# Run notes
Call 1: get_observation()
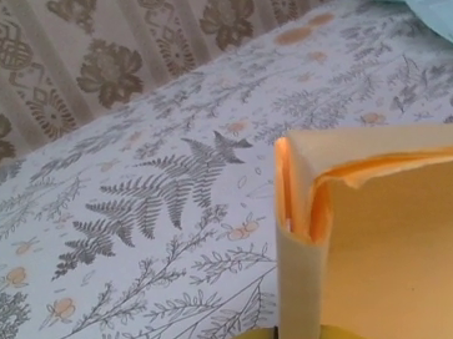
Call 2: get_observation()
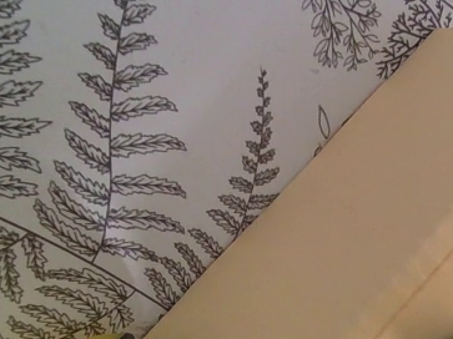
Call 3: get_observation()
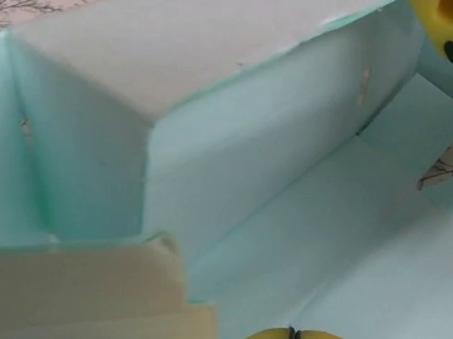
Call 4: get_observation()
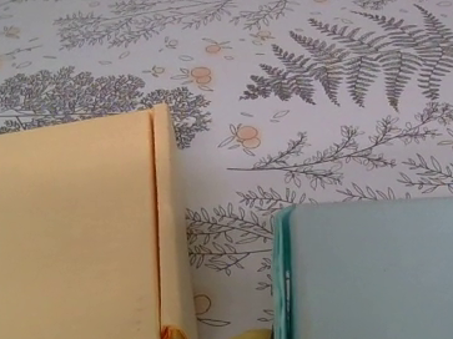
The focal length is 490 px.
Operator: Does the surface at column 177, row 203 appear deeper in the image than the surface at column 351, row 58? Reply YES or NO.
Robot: NO.
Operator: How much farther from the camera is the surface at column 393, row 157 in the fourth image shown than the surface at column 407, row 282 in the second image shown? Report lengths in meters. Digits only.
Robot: 0.150
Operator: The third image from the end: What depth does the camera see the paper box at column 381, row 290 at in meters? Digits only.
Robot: 0.073
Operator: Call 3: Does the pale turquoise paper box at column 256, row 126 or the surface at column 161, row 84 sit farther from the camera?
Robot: pale turquoise paper box at column 256, row 126
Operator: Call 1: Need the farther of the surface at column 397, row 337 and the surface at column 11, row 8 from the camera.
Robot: surface at column 11, row 8
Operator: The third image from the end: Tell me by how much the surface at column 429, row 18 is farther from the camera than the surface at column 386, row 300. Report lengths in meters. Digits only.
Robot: 0.034
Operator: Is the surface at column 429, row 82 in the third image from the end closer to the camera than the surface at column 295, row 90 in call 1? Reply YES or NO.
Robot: YES.
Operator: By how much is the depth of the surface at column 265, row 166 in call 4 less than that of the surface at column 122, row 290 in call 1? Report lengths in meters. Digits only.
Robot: 0.051
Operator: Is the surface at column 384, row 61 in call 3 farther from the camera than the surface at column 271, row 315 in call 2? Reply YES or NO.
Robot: YES.
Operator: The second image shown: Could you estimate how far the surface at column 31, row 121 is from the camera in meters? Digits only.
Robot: 0.085
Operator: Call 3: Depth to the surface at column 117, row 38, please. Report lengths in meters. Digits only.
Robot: 0.084
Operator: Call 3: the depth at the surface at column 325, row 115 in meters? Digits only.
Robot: 0.195
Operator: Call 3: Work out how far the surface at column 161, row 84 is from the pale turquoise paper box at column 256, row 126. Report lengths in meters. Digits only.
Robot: 0.087
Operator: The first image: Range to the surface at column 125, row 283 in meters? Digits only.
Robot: 0.283
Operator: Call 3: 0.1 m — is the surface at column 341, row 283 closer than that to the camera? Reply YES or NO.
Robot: NO.
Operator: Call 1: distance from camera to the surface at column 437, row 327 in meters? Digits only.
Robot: 0.117
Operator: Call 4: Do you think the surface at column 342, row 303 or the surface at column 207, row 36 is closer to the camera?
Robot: surface at column 342, row 303
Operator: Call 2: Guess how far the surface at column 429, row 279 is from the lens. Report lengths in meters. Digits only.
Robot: 0.074
